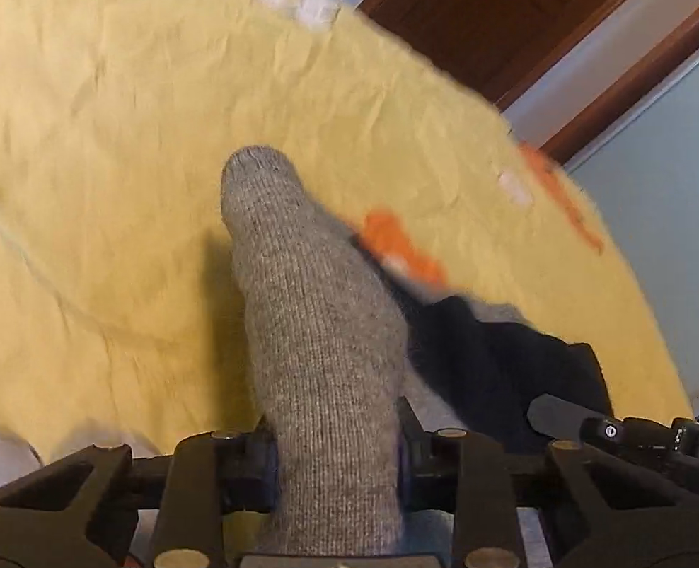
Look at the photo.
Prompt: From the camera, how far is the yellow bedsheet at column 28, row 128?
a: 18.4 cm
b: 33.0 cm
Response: a

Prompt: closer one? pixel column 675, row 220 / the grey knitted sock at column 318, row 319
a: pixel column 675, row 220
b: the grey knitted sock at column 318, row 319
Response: b

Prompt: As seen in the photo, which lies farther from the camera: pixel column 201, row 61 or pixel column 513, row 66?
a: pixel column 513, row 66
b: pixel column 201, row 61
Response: a

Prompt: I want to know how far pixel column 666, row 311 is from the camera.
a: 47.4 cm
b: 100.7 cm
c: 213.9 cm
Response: b

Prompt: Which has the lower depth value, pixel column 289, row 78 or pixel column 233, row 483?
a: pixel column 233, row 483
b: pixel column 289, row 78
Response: a

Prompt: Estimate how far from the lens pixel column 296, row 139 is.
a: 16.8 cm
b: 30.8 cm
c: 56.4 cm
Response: b

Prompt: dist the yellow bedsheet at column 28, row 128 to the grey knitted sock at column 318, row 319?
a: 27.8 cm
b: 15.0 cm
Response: b

